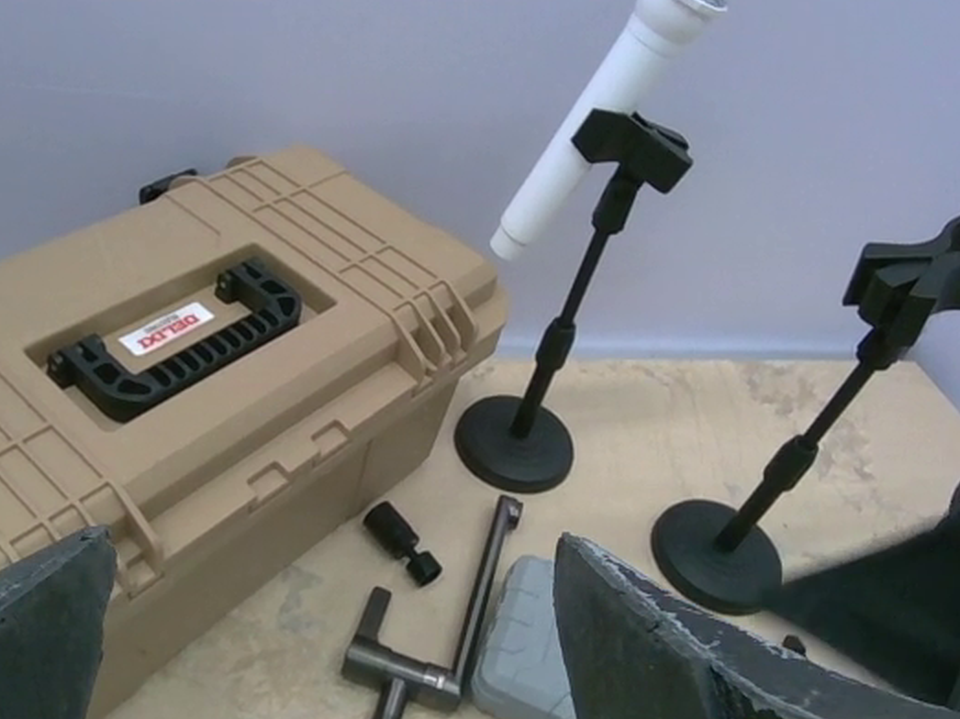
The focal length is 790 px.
1. The gripper is over the handle at (123, 393) and must go to the white microphone at (637, 55). Which way across the image should it move, right or left?
right
2. Answer false or true: the white microphone at (637, 55) is to the right of the handle at (123, 393).
true
3. If the image is covered over from the top downward, is the handle at (123, 393) hidden before the white microphone at (637, 55)?
no
